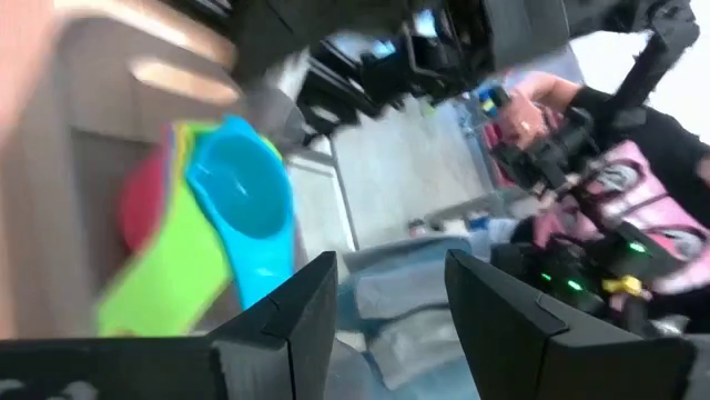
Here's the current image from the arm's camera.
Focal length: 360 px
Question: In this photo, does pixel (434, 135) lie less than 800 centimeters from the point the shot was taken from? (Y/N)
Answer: Y

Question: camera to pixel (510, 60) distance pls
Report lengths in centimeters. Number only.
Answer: 15.8

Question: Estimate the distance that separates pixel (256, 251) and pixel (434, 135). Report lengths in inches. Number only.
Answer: 162.4

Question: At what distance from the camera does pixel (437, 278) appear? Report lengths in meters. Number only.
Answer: 0.780

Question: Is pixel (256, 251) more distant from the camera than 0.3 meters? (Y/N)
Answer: N

